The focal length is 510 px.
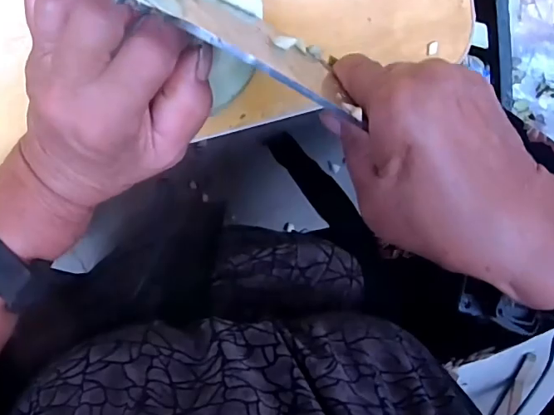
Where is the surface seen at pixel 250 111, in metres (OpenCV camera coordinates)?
(-0.017, -0.064, 0.336)

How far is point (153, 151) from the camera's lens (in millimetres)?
234

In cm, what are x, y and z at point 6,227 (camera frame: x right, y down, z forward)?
(-13.6, 1.3, 23.4)

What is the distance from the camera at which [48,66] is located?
0.191m

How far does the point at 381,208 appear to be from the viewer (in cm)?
20.3

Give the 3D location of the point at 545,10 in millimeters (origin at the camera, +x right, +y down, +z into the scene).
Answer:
(392, -252, 607)

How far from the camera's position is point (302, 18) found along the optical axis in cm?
31.3

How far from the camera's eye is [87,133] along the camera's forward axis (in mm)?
198

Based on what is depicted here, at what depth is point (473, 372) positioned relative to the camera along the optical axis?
1051 mm

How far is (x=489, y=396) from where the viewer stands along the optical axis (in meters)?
1.107

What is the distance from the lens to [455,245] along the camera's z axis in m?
0.191

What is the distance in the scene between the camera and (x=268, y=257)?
36.2 cm
